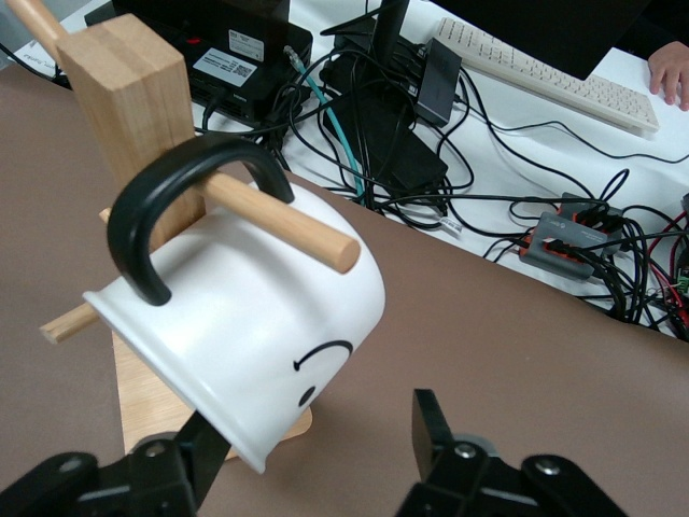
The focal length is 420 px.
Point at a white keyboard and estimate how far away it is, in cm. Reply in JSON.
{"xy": [604, 99], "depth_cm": 75.6}
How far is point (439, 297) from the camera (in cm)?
49.6
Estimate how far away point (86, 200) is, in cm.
46.8
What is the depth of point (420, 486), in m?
0.09
